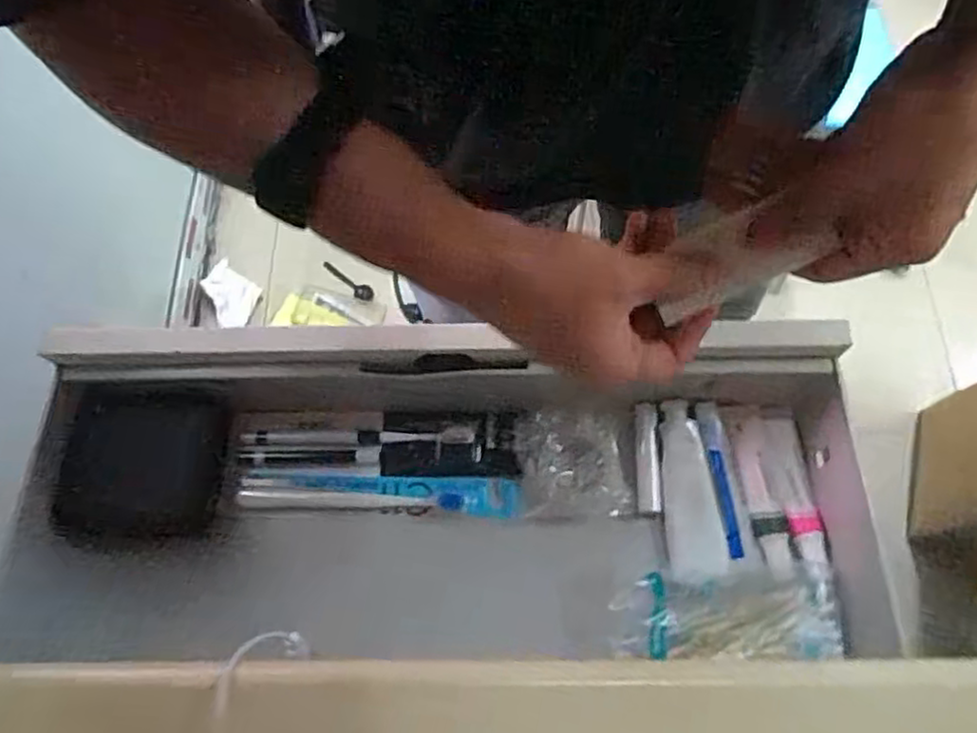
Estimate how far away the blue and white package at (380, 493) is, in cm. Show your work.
Endpoints: (236, 491), (522, 498)
Physical size ≈ 22.0 cm
Apparent size = √((522 − 236)² + (498 − 491)²) = 286 px
Focal length ≈ 690 px
Distance = focal length × physical size ÷ apparent size = 690 × 22.0 ÷ 286 = 53.1 cm
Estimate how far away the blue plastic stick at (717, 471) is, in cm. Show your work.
Endpoints: (704, 401), (742, 559)
Physical size ≈ 12.2 cm
Apparent size = √((742 − 704)² + (559 − 401)²) = 163 px
Distance = focal length × physical size ÷ apparent size = 690 × 12.2 ÷ 163 = 51.6 cm
